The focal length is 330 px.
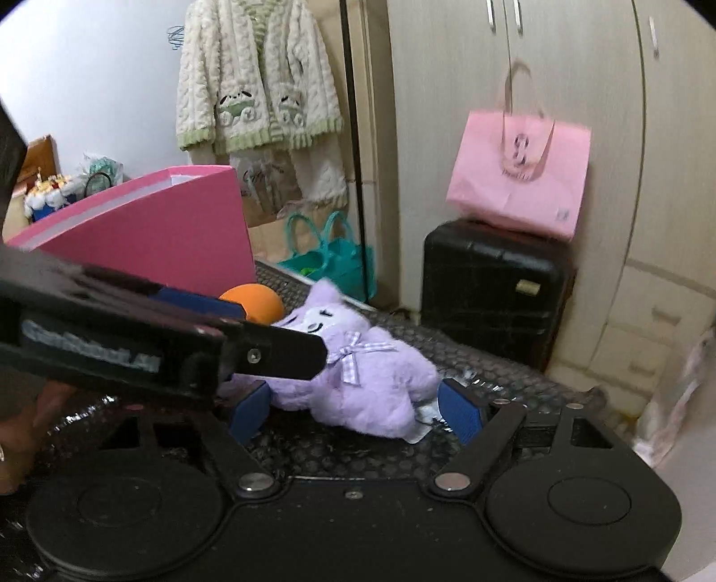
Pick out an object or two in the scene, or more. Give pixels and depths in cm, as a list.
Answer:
- dark textured mat (492, 367): 17.3 cm

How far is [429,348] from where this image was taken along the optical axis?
0.193m

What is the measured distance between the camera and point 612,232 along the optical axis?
2.056 ft

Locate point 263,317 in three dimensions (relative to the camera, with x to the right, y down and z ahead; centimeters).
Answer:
(-5.7, 0.3, 20.7)

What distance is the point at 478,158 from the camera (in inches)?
26.79

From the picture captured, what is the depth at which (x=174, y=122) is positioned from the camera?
3.956ft

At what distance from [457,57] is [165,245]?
858mm

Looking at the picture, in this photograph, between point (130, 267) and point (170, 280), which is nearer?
point (130, 267)

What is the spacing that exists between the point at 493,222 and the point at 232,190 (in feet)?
2.110

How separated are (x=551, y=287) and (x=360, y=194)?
0.517 m

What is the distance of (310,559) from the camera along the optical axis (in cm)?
3.8

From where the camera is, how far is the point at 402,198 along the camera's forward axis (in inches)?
38.94

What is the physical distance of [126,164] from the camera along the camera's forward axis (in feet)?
3.735

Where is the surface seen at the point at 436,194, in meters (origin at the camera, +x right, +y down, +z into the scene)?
(0.243, -0.340, 0.905)

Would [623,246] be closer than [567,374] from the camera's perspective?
Yes

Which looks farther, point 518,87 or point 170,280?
point 518,87

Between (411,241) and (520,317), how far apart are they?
47.7 cm

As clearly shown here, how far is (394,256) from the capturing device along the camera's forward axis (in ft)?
3.824
